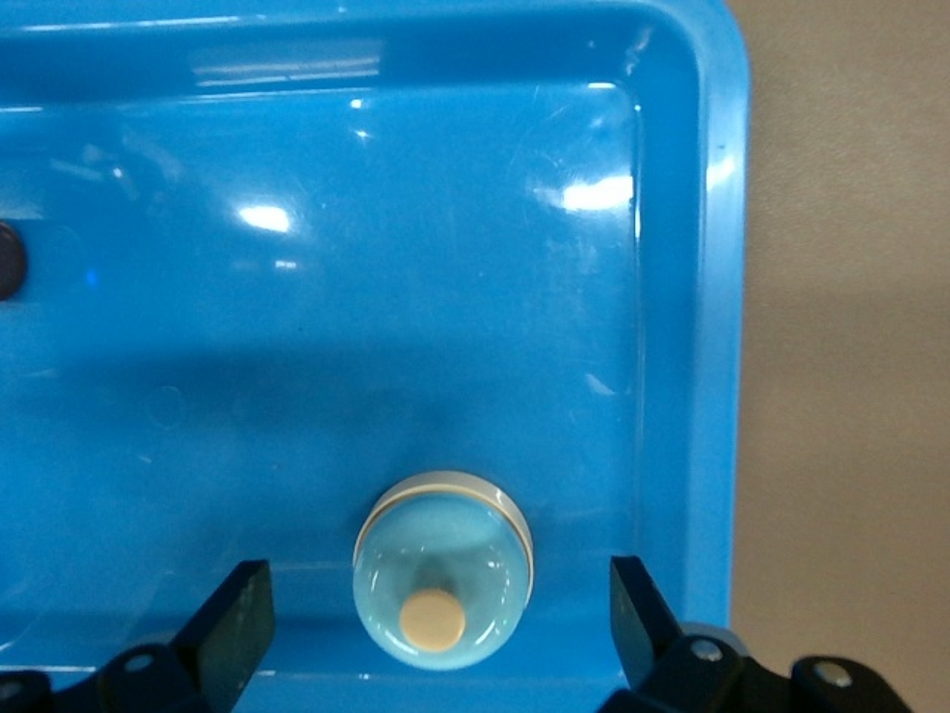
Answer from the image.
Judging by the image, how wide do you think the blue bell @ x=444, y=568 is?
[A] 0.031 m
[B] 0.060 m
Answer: [B]
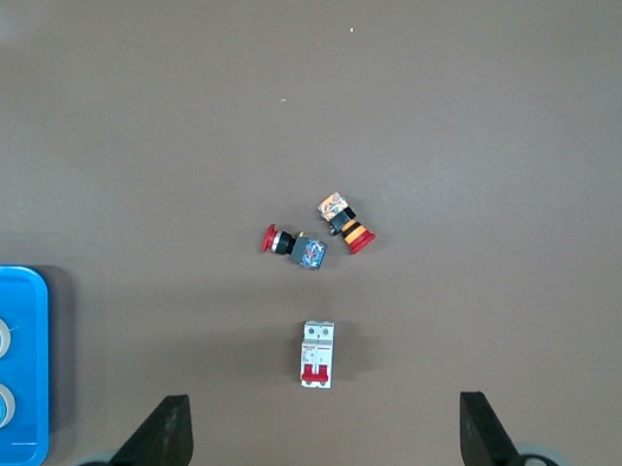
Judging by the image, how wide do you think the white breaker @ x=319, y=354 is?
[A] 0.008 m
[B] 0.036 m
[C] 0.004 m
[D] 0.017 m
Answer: [B]
